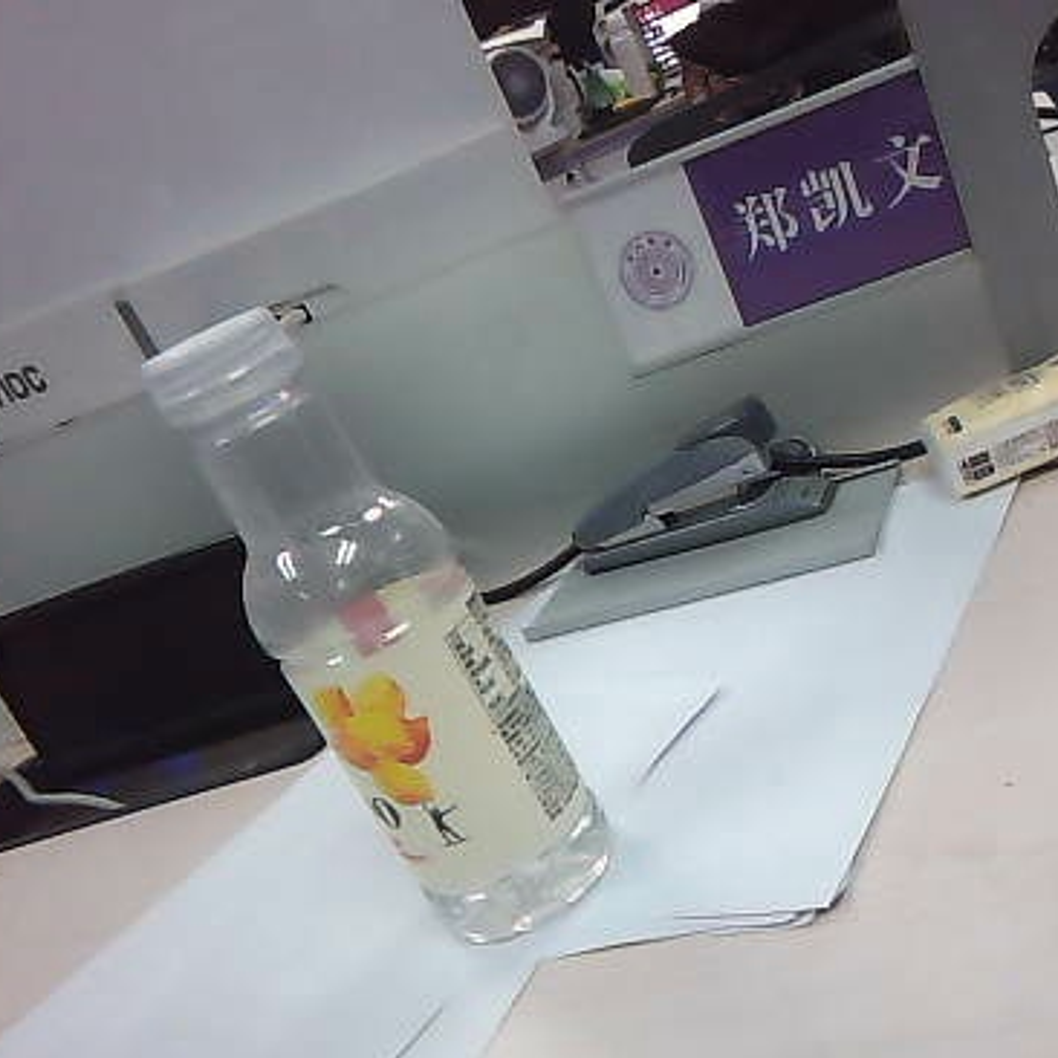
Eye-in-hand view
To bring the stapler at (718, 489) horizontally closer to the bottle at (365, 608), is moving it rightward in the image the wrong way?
Yes.
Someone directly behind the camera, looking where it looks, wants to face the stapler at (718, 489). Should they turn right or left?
Right.
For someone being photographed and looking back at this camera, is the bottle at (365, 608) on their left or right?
Right.
